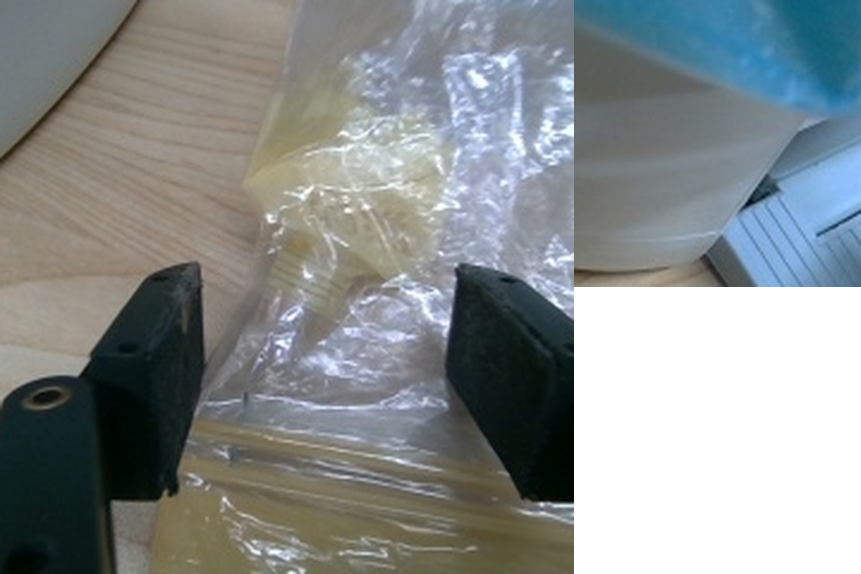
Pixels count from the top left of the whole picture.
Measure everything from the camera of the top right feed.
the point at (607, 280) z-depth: 4.2 in
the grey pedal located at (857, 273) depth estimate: 4.3 in
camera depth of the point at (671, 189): 3.3 in
